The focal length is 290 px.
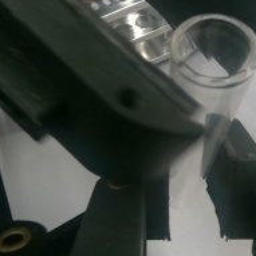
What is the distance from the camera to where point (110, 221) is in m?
0.064

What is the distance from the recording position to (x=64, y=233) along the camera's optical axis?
73 mm

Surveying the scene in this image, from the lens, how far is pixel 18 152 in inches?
9.99

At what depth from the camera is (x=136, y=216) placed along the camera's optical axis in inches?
2.56

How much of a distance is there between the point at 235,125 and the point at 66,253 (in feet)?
0.204

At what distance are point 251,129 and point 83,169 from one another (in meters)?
0.137

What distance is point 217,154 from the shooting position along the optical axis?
86mm

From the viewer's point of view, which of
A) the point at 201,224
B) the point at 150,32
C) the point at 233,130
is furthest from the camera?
the point at 150,32

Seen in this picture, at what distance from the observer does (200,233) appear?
18.6 cm

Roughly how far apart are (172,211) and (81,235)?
5.85 inches

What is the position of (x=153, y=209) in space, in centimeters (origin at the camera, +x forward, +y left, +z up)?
(8.2, -0.7, -2.4)

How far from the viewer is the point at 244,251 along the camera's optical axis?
17.4cm

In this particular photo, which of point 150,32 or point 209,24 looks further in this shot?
point 150,32

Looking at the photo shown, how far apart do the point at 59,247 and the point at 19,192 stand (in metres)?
0.176

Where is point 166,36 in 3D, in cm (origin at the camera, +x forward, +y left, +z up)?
(27.6, -3.7, 8.6)

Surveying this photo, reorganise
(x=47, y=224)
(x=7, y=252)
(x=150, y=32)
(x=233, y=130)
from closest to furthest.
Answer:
(x=7, y=252), (x=233, y=130), (x=47, y=224), (x=150, y=32)

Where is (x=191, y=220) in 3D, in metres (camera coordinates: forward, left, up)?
(0.192, -0.043, -0.063)

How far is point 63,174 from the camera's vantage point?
0.233m

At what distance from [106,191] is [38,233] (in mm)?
19

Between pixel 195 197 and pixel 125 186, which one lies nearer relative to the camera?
pixel 125 186

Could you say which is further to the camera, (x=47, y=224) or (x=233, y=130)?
(x=47, y=224)

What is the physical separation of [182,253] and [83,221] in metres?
0.139

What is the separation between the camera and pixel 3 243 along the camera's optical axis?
0.065 metres
